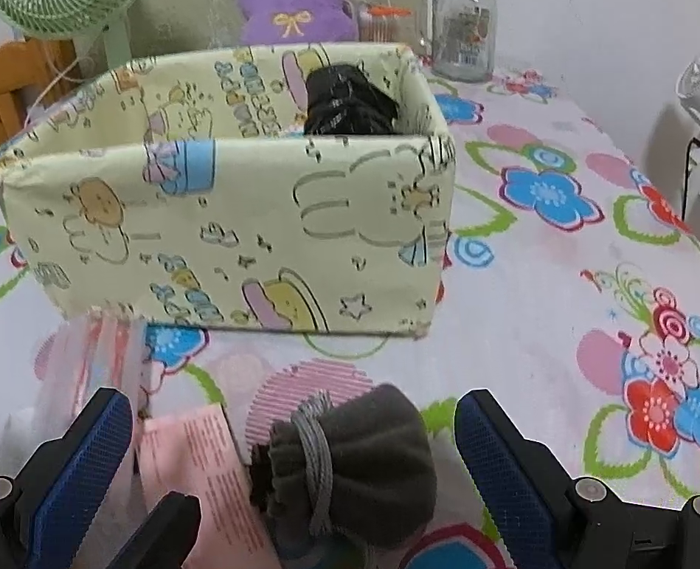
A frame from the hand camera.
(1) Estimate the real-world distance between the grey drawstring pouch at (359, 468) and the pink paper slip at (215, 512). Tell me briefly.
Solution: The distance is about 0.055 metres.
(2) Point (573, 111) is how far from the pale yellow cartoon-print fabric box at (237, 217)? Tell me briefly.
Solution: 0.449 metres or so.
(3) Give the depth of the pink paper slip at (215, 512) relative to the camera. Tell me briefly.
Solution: Approximately 0.138 metres.
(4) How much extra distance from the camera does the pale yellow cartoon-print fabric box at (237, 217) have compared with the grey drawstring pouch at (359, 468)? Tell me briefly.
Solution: Estimated 0.032 metres.
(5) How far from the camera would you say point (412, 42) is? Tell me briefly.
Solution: Point (412, 42) sits about 0.549 metres away.
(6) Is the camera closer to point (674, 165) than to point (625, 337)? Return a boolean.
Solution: false
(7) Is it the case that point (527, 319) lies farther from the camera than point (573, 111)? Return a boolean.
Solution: false
